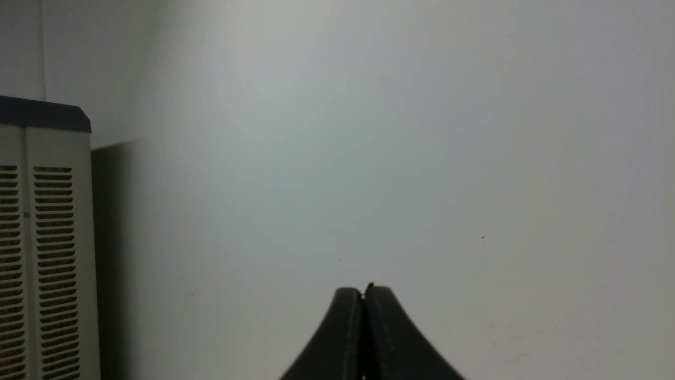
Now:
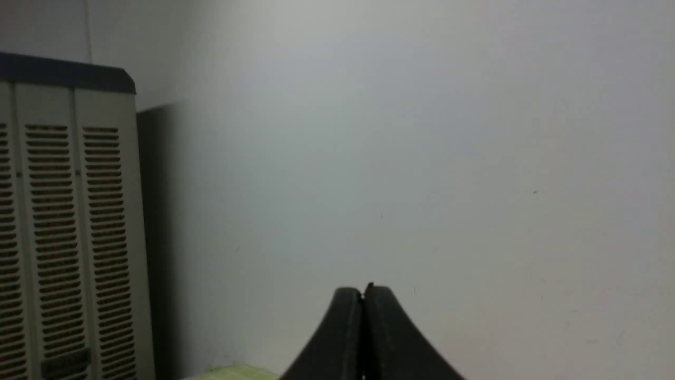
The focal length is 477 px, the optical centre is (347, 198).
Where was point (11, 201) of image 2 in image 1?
out of view
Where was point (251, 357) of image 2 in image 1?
out of view
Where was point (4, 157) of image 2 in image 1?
out of view
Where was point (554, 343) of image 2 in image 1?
out of view
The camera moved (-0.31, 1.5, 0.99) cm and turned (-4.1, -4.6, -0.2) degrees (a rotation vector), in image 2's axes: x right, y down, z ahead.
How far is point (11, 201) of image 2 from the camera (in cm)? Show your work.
In image 1: out of view, so can't triangulate
Depth ≈ 103.2 cm
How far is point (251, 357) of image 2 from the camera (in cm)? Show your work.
In image 1: out of view, so can't triangulate
Depth ≈ 109.8 cm
